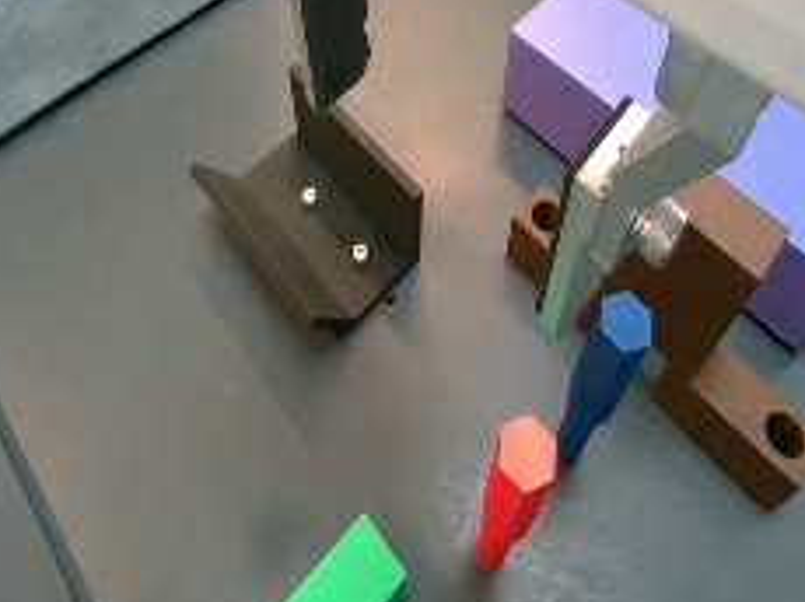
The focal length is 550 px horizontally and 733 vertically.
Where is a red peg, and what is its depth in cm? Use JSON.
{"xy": [523, 463], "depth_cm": 19.3}
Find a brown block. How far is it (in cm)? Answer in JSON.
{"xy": [740, 418], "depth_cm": 27.6}
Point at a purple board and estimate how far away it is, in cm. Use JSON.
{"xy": [582, 50], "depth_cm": 36.1}
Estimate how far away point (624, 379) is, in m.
0.230
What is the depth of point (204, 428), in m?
0.305
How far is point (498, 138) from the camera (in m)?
0.403
